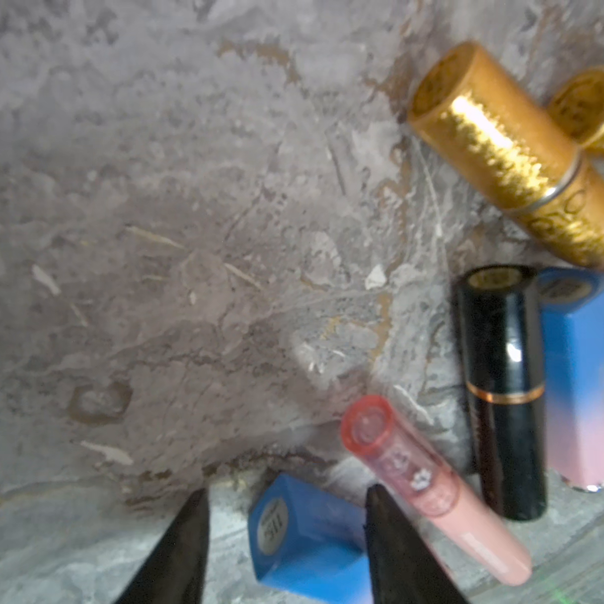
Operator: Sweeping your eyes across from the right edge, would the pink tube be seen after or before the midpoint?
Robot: Before.
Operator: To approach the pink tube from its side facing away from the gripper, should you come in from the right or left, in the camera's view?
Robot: Right.
